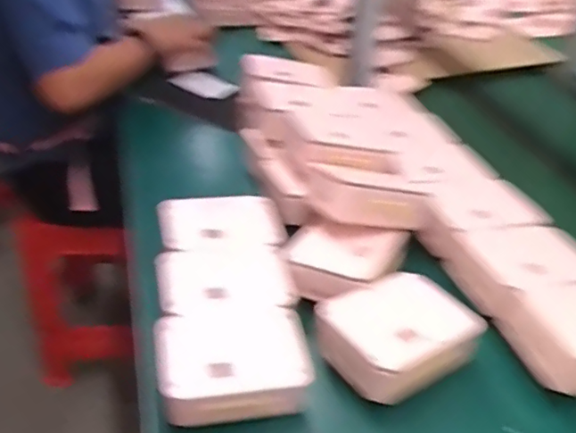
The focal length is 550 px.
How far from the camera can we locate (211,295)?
22.36 inches

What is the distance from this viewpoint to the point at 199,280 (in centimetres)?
57.5

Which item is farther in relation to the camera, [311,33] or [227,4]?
[227,4]

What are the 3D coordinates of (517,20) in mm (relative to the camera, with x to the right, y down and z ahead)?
(527, -448, 1345)

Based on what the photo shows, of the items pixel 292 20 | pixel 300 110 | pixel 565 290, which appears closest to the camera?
pixel 565 290

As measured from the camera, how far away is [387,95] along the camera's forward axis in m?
0.906

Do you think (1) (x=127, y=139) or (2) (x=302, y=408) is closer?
(2) (x=302, y=408)

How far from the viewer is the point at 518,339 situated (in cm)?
52.5

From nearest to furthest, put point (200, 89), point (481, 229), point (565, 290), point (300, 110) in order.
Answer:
point (565, 290)
point (481, 229)
point (300, 110)
point (200, 89)

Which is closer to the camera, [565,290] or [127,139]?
[565,290]

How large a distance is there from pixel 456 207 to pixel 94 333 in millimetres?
1052

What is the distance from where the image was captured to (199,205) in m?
0.676

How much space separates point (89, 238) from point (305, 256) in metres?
0.753

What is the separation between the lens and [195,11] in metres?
1.324

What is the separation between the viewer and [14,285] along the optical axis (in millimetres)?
1798

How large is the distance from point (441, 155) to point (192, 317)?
43.3 cm

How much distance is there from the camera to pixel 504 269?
566mm

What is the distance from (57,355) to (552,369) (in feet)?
4.318

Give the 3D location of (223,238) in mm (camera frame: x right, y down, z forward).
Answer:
(-76, 26, 641)

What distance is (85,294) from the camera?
1710mm

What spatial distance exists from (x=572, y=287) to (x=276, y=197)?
1.107 ft

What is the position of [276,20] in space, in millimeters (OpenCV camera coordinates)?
(-28, -450, 1330)

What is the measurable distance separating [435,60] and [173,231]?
28.61 inches
